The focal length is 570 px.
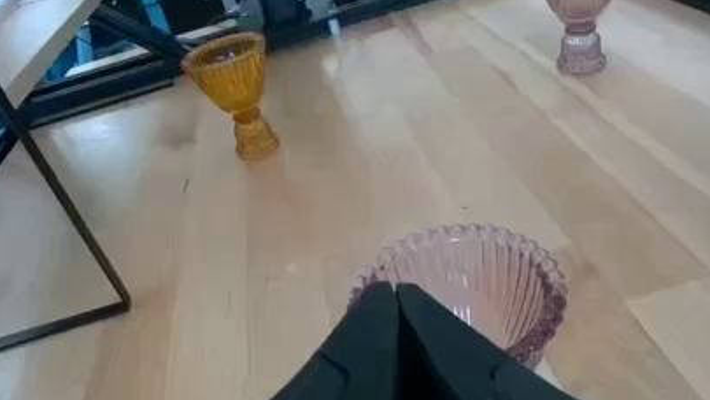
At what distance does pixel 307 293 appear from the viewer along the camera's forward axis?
33.1 cm

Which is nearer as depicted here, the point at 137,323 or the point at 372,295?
the point at 372,295

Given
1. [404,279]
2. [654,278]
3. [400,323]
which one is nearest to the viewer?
[400,323]

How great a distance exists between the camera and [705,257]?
0.943 ft

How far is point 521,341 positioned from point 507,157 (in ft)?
0.793

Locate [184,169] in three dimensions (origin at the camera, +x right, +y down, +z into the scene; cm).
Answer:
(-15.0, -2.7, 50.1)

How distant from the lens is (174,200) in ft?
1.503

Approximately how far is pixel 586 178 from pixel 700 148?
7.3 cm

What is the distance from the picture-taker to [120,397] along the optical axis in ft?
0.980

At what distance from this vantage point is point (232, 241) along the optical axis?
15.48 inches

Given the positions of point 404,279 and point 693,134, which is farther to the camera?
point 693,134

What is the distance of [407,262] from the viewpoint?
0.200m

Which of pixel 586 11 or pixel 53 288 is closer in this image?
pixel 53 288

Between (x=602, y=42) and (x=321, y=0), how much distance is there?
0.361 metres

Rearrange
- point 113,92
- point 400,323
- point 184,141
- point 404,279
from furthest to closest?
point 113,92 > point 184,141 > point 404,279 > point 400,323

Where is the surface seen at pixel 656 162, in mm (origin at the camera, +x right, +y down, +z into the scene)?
(188, -23, 358)

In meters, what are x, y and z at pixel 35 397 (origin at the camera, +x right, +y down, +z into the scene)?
(-0.180, 0.111, 0.313)

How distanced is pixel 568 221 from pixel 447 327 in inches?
10.69

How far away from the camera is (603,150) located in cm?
38.1

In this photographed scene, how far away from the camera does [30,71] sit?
32.9 centimetres

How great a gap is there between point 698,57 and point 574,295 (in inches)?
11.11

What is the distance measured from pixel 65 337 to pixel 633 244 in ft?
1.109

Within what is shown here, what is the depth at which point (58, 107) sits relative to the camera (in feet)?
2.298
